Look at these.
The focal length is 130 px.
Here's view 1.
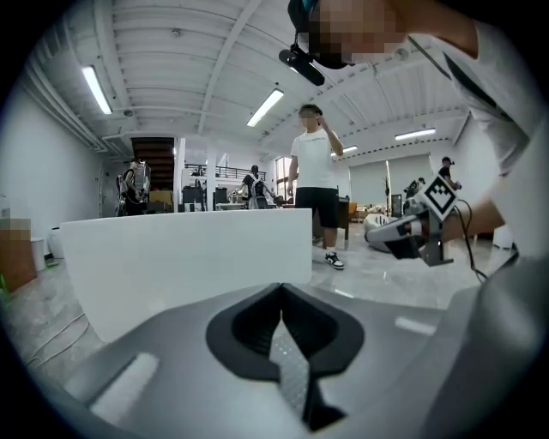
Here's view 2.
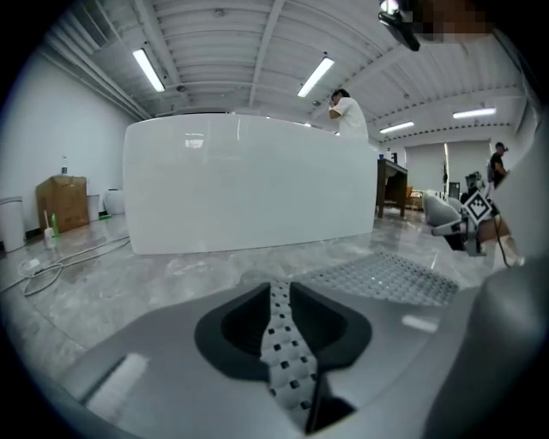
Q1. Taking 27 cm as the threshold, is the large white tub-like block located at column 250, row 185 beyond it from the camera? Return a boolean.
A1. true

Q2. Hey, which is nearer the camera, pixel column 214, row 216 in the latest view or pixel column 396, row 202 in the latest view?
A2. pixel column 214, row 216 in the latest view

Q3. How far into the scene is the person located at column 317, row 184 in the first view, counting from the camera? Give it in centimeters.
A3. ~107.6 cm

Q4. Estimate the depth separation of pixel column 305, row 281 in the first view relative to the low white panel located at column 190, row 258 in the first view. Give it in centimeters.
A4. ~43.0 cm

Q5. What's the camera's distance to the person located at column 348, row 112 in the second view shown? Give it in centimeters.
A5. ~101.1 cm

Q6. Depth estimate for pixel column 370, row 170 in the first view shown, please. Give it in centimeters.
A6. ~416.5 cm

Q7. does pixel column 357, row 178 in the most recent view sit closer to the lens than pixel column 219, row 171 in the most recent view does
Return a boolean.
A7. false

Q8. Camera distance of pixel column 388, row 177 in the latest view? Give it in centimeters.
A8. ~146.3 cm

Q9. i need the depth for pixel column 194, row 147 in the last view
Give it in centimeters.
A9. ~38.2 cm

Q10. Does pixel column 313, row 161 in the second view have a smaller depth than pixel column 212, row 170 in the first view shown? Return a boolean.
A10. true

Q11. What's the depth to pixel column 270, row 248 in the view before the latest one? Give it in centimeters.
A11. ~67.3 cm

